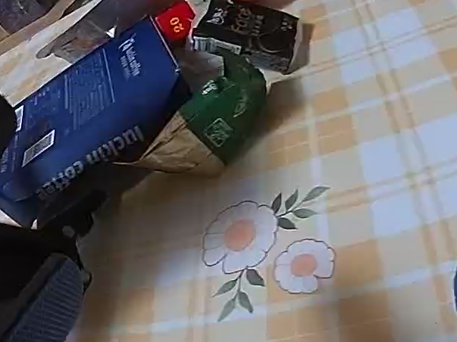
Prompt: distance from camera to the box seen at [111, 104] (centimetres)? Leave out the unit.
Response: 26.9

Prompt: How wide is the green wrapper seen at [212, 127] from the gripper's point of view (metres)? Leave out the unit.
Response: 0.039

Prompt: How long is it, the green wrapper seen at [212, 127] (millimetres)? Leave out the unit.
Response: 71

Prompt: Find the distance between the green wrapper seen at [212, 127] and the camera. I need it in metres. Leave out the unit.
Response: 0.237

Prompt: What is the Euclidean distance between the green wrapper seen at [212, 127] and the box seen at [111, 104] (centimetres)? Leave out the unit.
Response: 7.5

